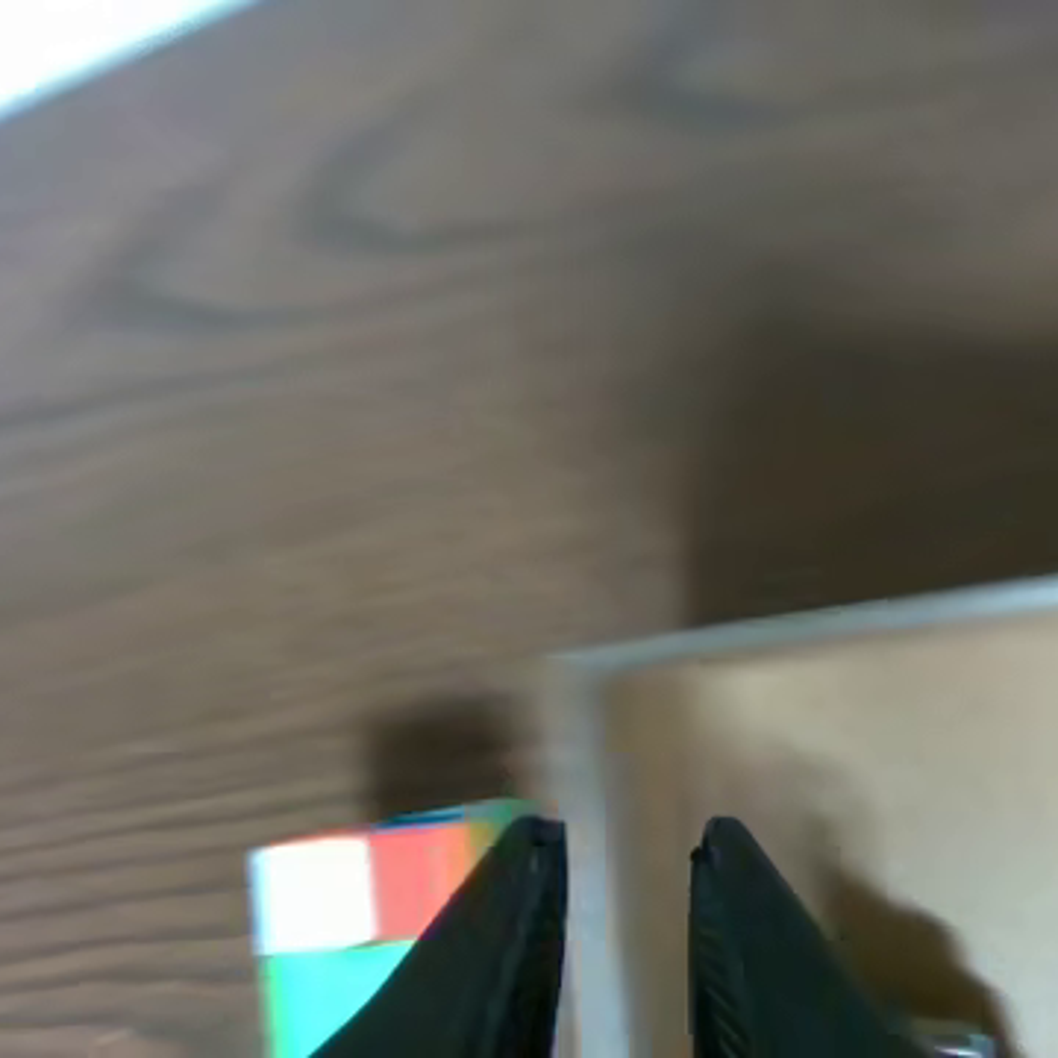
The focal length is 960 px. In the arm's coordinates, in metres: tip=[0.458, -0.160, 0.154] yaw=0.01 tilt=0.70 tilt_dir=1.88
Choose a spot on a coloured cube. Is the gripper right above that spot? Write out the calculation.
Coloured cube: pixel (371, 900)
Where the gripper would land: (755, 784)
Error right in the picture ≈ -0.083 m
Error up in the picture ≈ -0.026 m
Picture right, in the arm's axes = (cos(yaw), sin(yaw)) = (cos(0.01), sin(0.01)) = (1.000, 0.010)
Picture up, in the arm's axes = (-sin(yaw), cos(yaw)) = (-0.010, 1.000)
Move = error right * picture right + error up * picture up = -0.083 * (1.000, 0.010) + (-0.026) * (-0.010, 1.000) = (-0.083, -0.027) m
Goal = tip + move = (0.458, -0.160) + (-0.083, -0.027) = (0.375, -0.187) m
Length of the move = sqrt((-0.083)^2 + (-0.027)^2) = 0.087 m
Lined up (within 0.02 m)? 0.087 >= 0.02, so no
